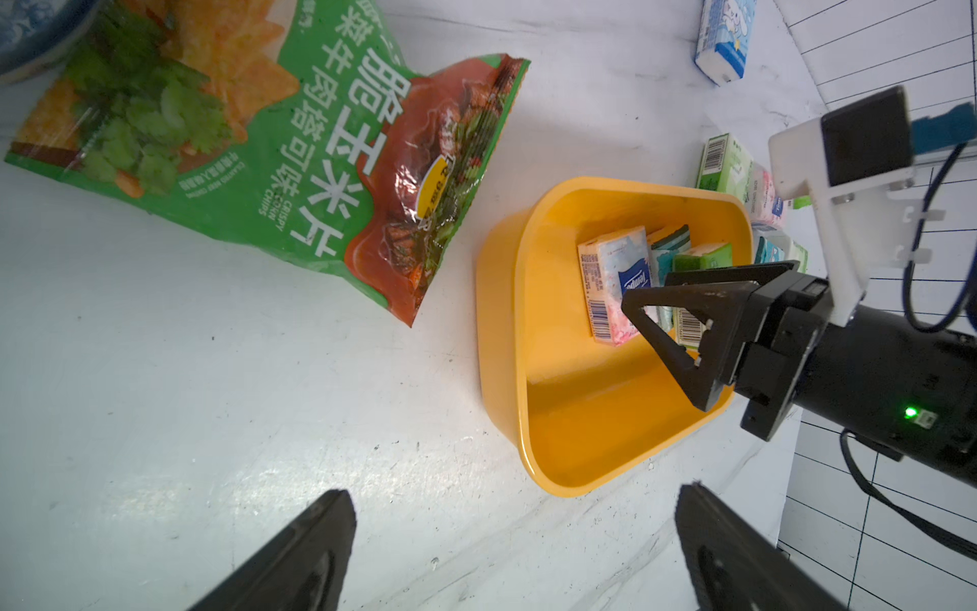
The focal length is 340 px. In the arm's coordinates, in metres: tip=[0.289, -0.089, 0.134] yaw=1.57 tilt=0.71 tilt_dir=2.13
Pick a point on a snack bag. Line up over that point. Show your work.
Snack bag: pixel (297, 147)
Going straight down, the gripper lands at: (380, 384)
Error right in the picture: about -0.037 m
Error up in the picture: about 0.099 m
Picture right, in the arm's axes = (cos(yaw), sin(yaw)) = (cos(1.57), sin(1.57)) = (0.001, 1.000)
Picture up, in the arm's axes = (-sin(yaw), cos(yaw)) = (-1.000, 0.001)
Move = error right * picture right + error up * picture up = -0.037 * (0.001, 1.000) + 0.099 * (-1.000, 0.001) = (-0.099, -0.037) m
Target = tip + move = (0.289, -0.089) + (-0.099, -0.037) = (0.190, -0.126) m
Distance to move = sqrt((-0.099)^2 + (-0.037)^2) = 0.106 m
Lined up before the move (within 0.02 m)? 0.106 >= 0.02, so no
